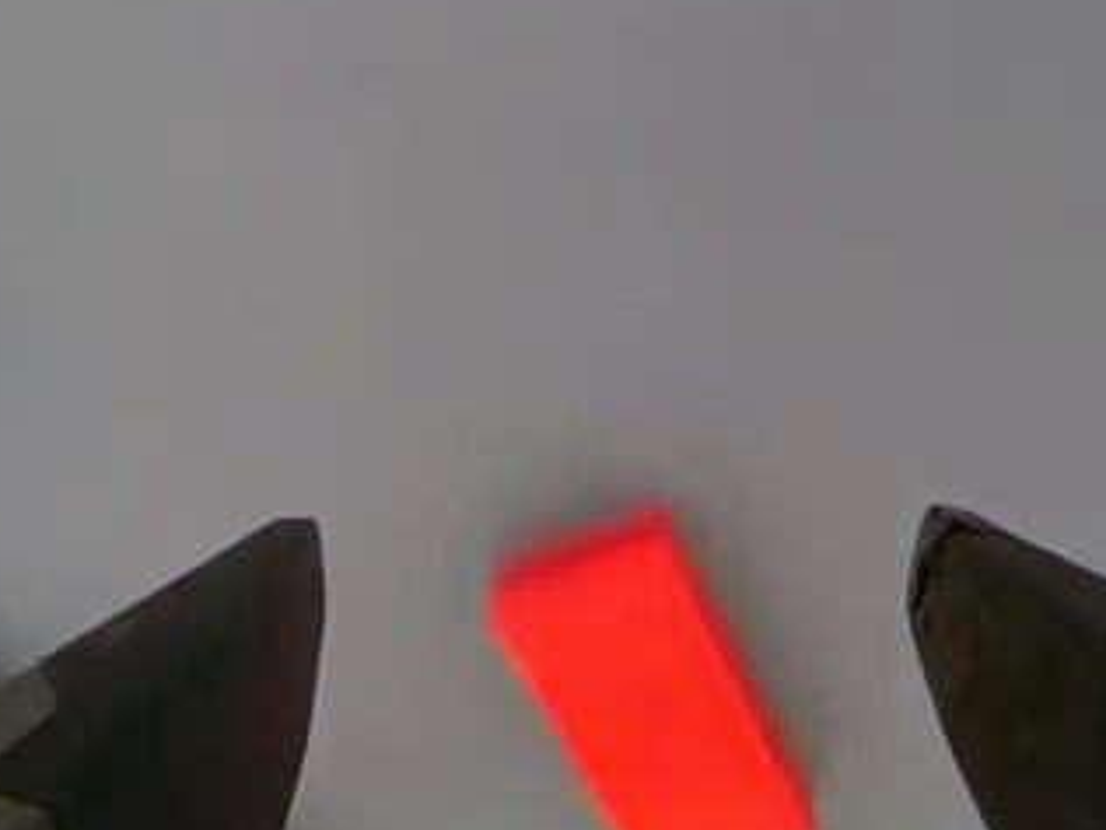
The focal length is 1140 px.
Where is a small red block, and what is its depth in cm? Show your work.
Location: (610, 621)
Edges: (571, 756), (738, 668)
Apparent size = sqrt((738 - 571)^2 + (756 - 668)^2) = 189 px
Actual size ≈ 2.9 cm
Depth = focal length * actual size / apparent size = 1140 * 2.9 / 189 = 17.5 cm
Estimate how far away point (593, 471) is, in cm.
17.3
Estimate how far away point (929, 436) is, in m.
0.164
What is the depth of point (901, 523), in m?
0.169
